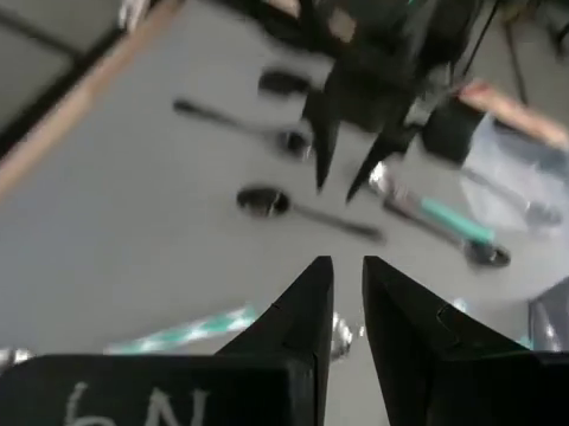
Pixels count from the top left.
**Question:** Checking: how far is the spot at (20, 286) from my camera right now? Report lengths in cm. Format: JSON
**Answer:** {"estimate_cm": 28.9}

**Question:** Determine whether the spot at (2, 43) or the spot at (383, 288) is closer to the camera. Format: JSON
**Answer:** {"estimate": "spot at (383, 288)"}

**Question:** Does the spot at (299, 244) appear closer to the camera than the spot at (218, 21) in this picture? Format: JSON
**Answer:** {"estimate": true}

**Question:** Camera distance of the spot at (257, 66)? Report lengths in cm. Format: JSON
**Answer:** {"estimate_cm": 51.2}

**Question:** Next, the distance between the spot at (299, 244) and the spot at (383, 288). Report lengths in cm. Format: JSON
**Answer:** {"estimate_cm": 29.7}

**Question:** Need depth of the spot at (158, 56) from the camera. Report lengths in cm. Format: JSON
**Answer:** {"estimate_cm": 46.1}

**Question:** If I drew a straight line from the spot at (218, 21) to the spot at (257, 66), how long would it be? Report lengths in cm. Format: JSON
**Answer:** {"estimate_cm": 9.2}

